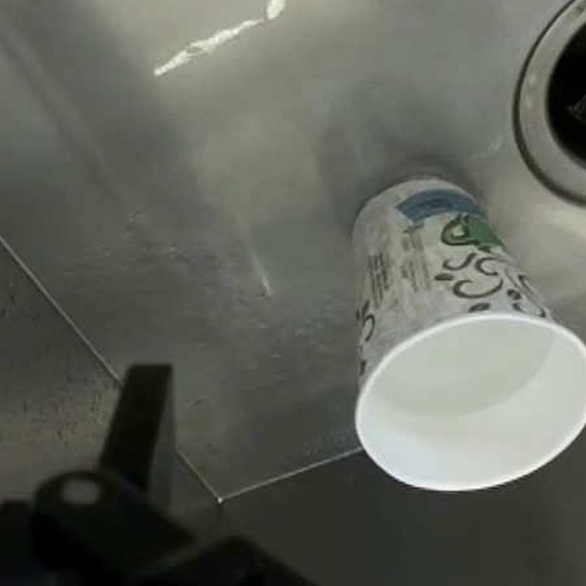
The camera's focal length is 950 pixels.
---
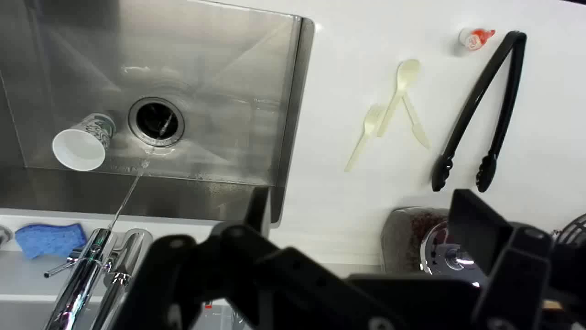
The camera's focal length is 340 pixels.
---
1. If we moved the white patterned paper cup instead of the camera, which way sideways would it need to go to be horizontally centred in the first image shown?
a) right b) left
b
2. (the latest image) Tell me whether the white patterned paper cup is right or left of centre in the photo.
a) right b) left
b
